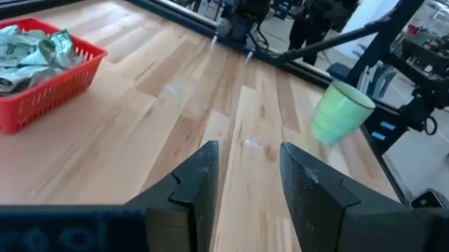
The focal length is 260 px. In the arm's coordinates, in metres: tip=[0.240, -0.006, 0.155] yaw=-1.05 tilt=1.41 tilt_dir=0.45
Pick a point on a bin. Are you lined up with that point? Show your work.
Bin: at (48, 97)
Spot straight below the gripper: below the picture
Error right in the picture ≈ -0.171 m
Error up in the picture ≈ 0.160 m
Picture right, in the arm's axes = (cos(yaw), sin(yaw)) = (cos(-1.05), sin(-1.05)) = (0.498, -0.867)
Picture up, in the arm's axes = (-sin(yaw), cos(yaw)) = (0.867, 0.498)
Move = error right · picture right + error up · picture up = -0.171 · (0.498, -0.867) + 0.160 · (0.867, 0.498) = (0.054, 0.228) m
Target = tip + move = (0.240, -0.006) + (0.054, 0.228) = (0.294, 0.222) m
Length of the move = √(0.054² + 0.228²) = 0.234 m
Lined up (within 0.02 m)? 0.234 ≥ 0.02, so no
